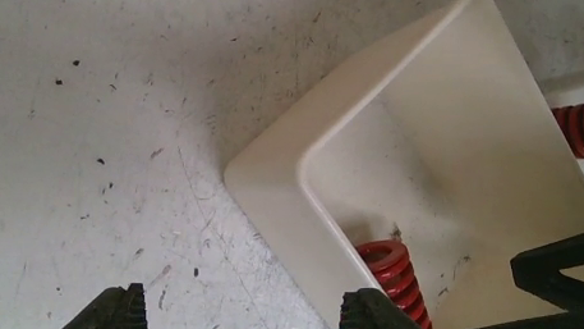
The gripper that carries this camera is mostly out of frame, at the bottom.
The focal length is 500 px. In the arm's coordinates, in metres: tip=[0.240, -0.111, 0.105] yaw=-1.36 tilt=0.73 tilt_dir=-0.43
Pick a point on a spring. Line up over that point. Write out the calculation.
Spring: pixel (386, 257)
Where the gripper would land: (122, 261)
Error right in the image ≈ 0.105 m
Error up in the image ≈ -0.002 m
Image right, in the arm's axes = (cos(yaw), sin(yaw)) = (cos(-1.36), sin(-1.36)) = (0.209, -0.978)
Image up, in the arm's axes = (-sin(yaw), cos(yaw)) = (0.978, 0.209)
Move = error right · image right + error up · image up = 0.105 · (0.209, -0.978) + (-0.002) · (0.978, 0.209) = (0.020, -0.103) m
Target = tip + move = (0.240, -0.111) + (0.020, -0.103) = (0.260, -0.214) m
Distance to move = √(0.020² + (-0.103)²) = 0.105 m
Lined up already (within 0.02 m)? 0.105 ≥ 0.02, so no
